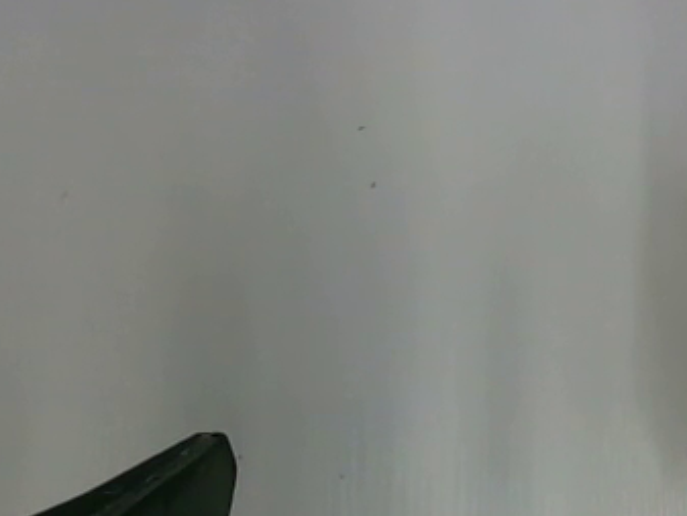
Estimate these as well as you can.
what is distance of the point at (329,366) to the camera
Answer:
14.2 in or so.
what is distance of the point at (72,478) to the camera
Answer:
13.8 in or so.
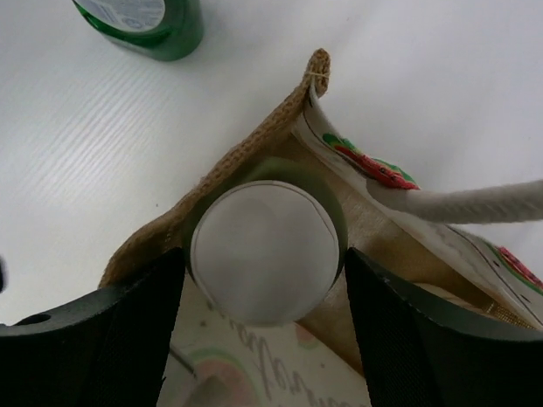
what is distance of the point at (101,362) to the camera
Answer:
3.0 in or so.
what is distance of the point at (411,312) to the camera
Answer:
3.2 in or so.
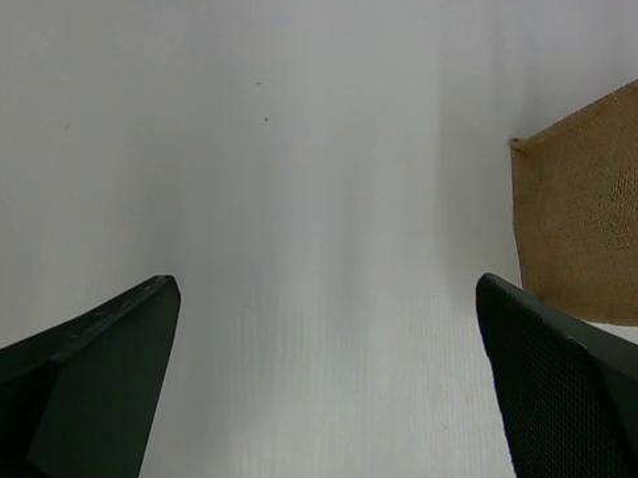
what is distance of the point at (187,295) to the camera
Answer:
14.0 in or so.
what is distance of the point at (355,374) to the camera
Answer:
14.3 in or so.
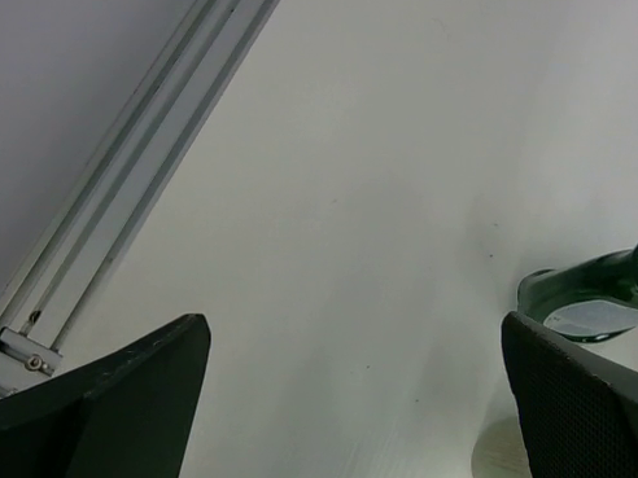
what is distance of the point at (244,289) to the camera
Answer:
16.3 in or so.
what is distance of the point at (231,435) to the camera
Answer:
14.9 in or so.
